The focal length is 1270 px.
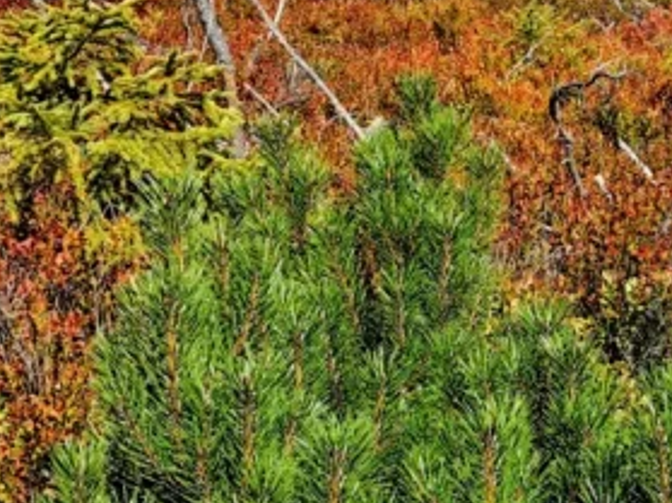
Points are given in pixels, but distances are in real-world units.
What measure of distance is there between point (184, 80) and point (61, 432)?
5.56ft

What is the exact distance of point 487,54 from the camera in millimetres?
8736

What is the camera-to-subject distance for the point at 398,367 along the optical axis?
2559mm

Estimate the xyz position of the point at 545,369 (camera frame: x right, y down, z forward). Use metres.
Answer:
(0.38, 0.21, 2.23)

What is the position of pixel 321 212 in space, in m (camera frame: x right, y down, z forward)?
(-0.02, -0.09, 2.97)

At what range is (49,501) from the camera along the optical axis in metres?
2.25

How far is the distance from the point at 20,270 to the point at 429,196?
2.22 metres

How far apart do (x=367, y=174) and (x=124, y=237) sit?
6.03 ft

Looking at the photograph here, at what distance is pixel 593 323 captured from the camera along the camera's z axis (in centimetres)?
458

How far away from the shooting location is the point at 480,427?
1.93m

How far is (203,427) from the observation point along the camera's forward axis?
210 cm

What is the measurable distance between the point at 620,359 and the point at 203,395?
8.64 feet

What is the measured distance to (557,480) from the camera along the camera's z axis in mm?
2155

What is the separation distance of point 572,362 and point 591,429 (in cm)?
14

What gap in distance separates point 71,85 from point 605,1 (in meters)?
7.18

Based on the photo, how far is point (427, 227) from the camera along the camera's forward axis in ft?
9.20

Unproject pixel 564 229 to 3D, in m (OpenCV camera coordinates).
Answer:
(0.97, -0.09, 5.27)

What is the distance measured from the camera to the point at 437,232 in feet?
9.18
